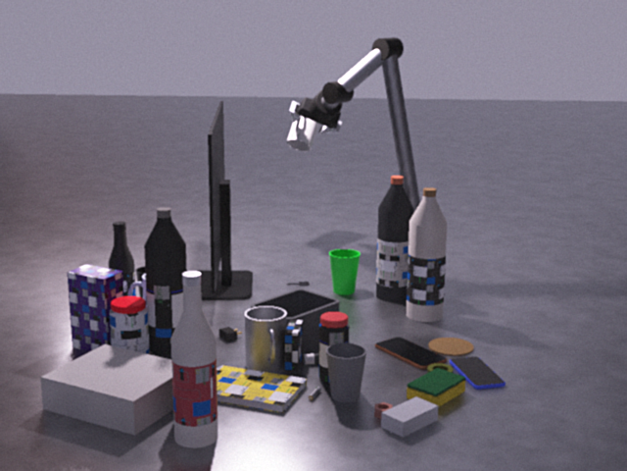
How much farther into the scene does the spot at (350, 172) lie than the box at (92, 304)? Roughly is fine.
The spot at (350, 172) sits 1.9 metres further back.
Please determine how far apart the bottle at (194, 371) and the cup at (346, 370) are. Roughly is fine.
About 0.3 metres apart.
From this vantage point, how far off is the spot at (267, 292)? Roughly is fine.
About 2.4 metres.
